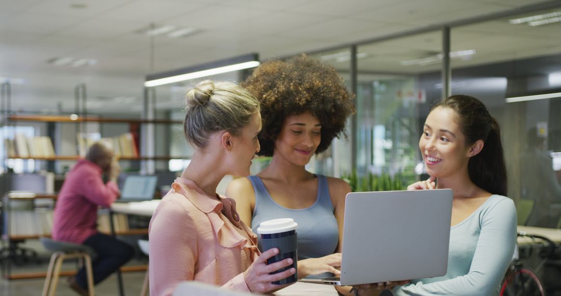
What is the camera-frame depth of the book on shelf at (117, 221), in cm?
679.7
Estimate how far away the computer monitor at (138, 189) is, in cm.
643.0
